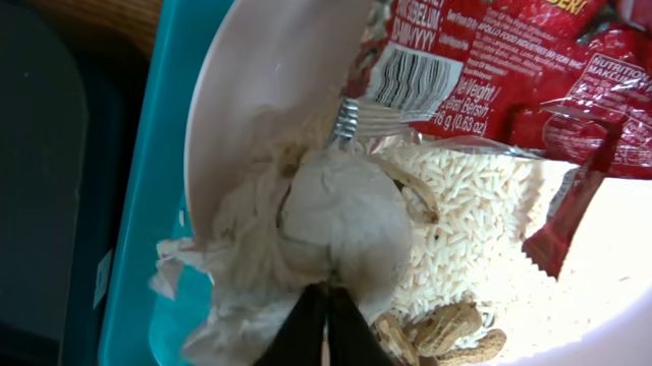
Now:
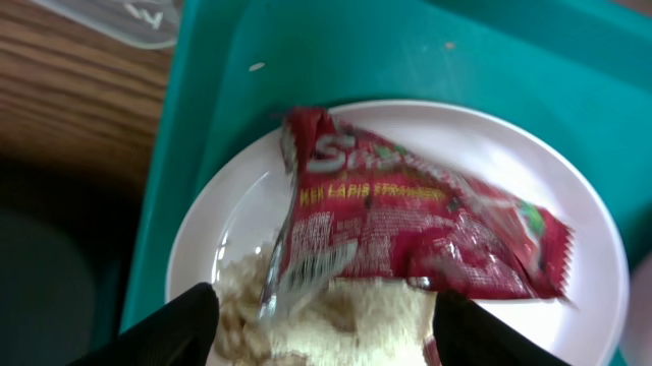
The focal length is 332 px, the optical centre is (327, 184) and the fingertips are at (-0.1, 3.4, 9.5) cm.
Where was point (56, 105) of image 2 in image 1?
out of view
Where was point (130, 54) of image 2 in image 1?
out of view
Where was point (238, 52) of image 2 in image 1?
out of view
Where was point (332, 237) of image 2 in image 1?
[439, 36]
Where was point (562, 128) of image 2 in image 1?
out of view
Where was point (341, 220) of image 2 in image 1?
[454, 10]
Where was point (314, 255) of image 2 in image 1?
[414, 53]
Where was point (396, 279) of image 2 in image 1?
[495, 145]
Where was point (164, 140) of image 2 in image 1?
out of view
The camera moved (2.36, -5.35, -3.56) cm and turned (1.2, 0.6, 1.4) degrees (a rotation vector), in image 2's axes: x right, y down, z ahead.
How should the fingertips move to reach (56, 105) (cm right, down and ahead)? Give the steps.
Match in image 1: out of view, so can't triangulate
Estimated depth ≈ 13.9 cm
Right of the camera ≈ -11.5 cm
Down from the camera ≈ -3.4 cm
From the fingertips = (right, down, depth) - fingertips = (-11.5, -3.4, 13.9) - (-0.1, 3.4, 9.5) = (-11.4, -6.8, 4.4) cm
If I closed now, would that point be between the fingertips? no
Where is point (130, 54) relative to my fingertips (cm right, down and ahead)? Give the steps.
Match in image 1: out of view, so can't triangulate
Estimated depth ≈ 13.1 cm
Right of the camera = (x - centre x) * depth / focal length = (130 - 327) * 13.1 / 332 = -7.8 cm
Down from the camera = (y - centre y) * depth / focal length = (54 - 184) * 13.1 / 332 = -5.1 cm
From the fingertips = (right, down, depth) - fingertips = (-7.8, -5.1, 13.1) - (-0.1, 3.4, 9.5) = (-7.7, -8.5, 3.6) cm
If I closed now, would that point be between the fingertips? no
